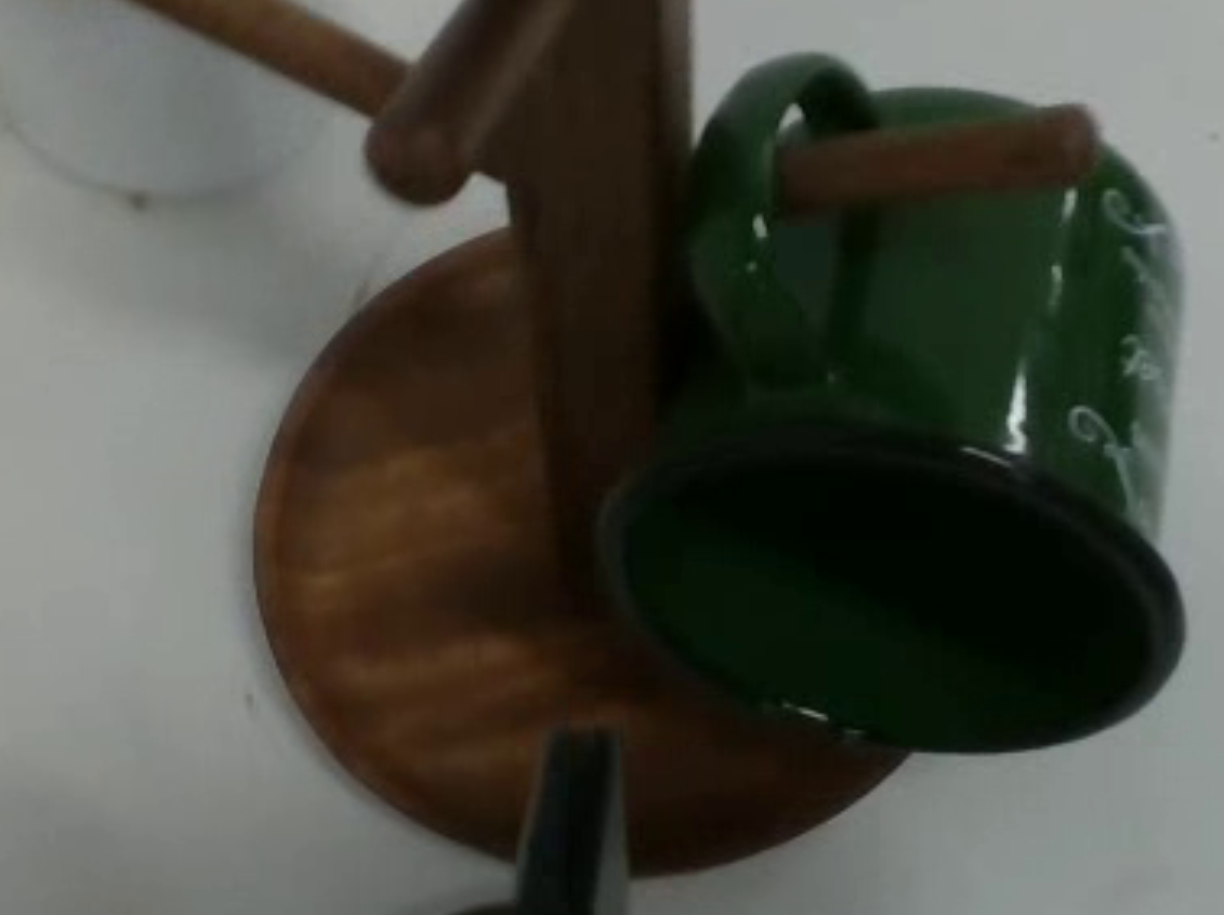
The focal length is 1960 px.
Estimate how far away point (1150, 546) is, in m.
0.271
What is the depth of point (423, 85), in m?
0.177
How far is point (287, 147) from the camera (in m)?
0.425
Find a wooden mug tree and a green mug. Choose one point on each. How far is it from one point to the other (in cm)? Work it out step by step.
Wooden mug tree: pixel (459, 433), depth ≈ 38.6 cm
Green mug: pixel (887, 524), depth ≈ 33.8 cm
Gap in the image plane ≈ 8.2 cm
Depth gap = 38.6 - 33.8 = 4.8 cm
Total distance = √(gap in the image plane² + depth gap²) = √(8.2² + 4.8²) = 9.5 cm
